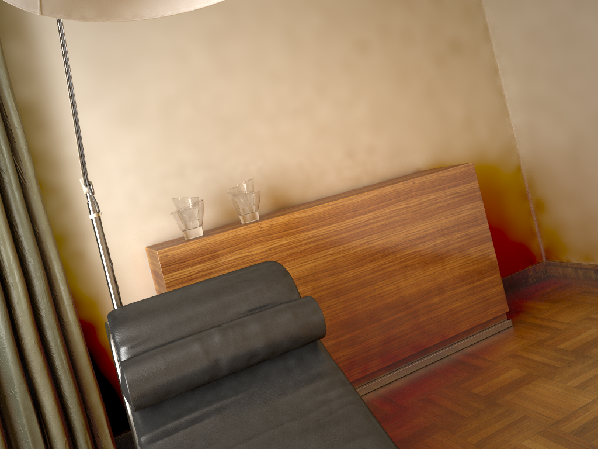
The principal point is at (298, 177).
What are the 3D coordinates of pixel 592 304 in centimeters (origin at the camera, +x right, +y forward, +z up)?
(158, 277, -68)

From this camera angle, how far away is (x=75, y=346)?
6.85 feet

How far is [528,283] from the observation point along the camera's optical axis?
337 centimetres

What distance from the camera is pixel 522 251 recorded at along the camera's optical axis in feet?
11.1

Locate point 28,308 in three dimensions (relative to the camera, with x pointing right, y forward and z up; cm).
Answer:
(-101, 193, -49)

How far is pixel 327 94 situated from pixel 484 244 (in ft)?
3.85

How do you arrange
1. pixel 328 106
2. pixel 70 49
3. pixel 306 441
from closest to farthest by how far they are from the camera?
pixel 306 441 → pixel 70 49 → pixel 328 106

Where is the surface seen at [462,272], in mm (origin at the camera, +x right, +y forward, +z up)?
(838, 2638, -481)

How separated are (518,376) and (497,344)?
1.22 ft

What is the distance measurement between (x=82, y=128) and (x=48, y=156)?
0.19 meters

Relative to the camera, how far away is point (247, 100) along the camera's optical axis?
8.96ft

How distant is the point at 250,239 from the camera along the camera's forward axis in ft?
7.27

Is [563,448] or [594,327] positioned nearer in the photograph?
[563,448]

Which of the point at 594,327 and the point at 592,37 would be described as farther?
the point at 592,37

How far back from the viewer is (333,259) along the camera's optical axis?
2.36 metres

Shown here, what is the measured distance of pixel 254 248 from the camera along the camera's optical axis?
2219mm

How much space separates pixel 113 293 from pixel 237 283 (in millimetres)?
450

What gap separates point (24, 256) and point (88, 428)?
28.3 inches

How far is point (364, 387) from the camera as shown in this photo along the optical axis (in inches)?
93.6

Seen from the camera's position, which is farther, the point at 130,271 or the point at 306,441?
the point at 130,271

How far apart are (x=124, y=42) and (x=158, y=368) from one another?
173cm

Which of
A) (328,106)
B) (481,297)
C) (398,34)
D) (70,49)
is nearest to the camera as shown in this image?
(70,49)

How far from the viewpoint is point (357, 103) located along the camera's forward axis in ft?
9.81
